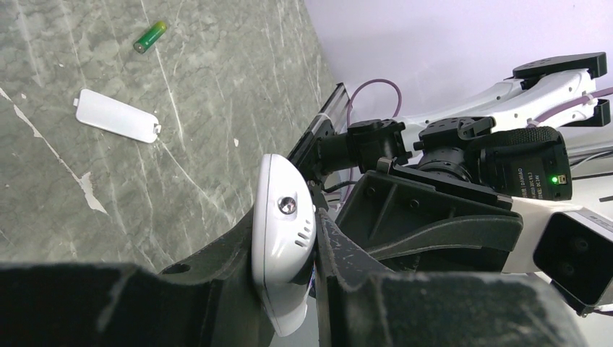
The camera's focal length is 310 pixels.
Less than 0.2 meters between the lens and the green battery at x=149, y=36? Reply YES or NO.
NO

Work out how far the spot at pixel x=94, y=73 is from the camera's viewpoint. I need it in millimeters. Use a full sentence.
The spot at pixel x=94, y=73 lies at roughly 240 millimeters from the camera.

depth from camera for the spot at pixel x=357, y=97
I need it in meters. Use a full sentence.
Seen from the camera, the spot at pixel x=357, y=97 lies at a depth of 0.77 meters.

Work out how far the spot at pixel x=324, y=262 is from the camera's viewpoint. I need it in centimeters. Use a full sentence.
The camera sees the spot at pixel x=324, y=262 at a depth of 9 centimeters.

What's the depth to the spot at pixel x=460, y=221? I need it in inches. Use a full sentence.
The spot at pixel x=460, y=221 lies at roughly 7 inches from the camera.

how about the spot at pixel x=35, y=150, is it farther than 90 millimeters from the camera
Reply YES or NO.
YES

